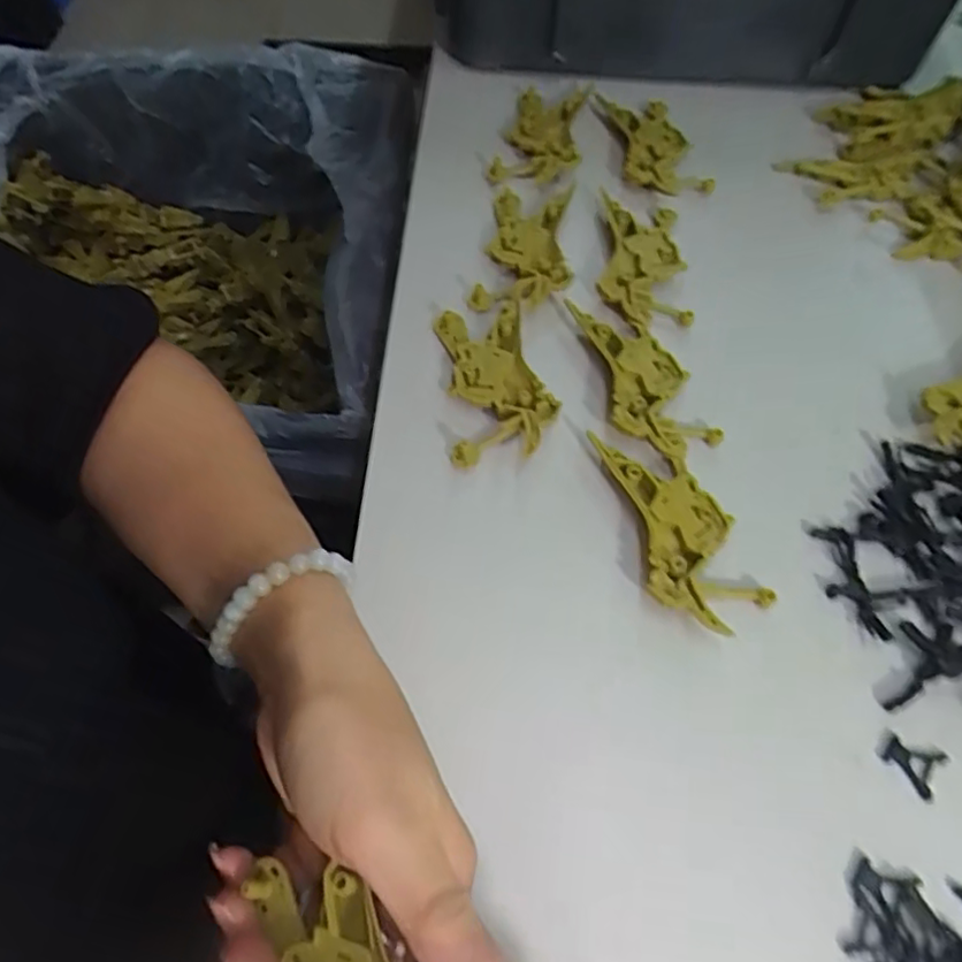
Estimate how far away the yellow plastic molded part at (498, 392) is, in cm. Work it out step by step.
Edges: (505, 303), (528, 455)
Physical span ≈ 7.7 cm
Span in pixels = √((528 - 505)² + (455 - 303)²) = 154 px
Focal length ≈ 700 px
Depth = focal length × physical span / span in pixels = 700 × 7.7 / 154 = 35.0 cm
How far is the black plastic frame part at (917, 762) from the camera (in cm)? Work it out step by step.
Edges: (885, 734), (948, 760)
Physical span ≈ 2.6 cm
Span in pixels = √((948 - 885)² + (760 - 734)²) = 68 px
Depth = focal length × physical span / span in pixels = 700 × 2.6 / 68 = 26.8 cm
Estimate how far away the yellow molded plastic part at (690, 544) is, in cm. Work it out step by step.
Edges: (601, 439), (708, 628)
Physical span ≈ 9.7 cm
Span in pixels = √((708 - 601)² + (628 - 439)²) = 217 px
Depth = focal length × physical span / span in pixels = 700 × 9.7 / 217 = 31.3 cm
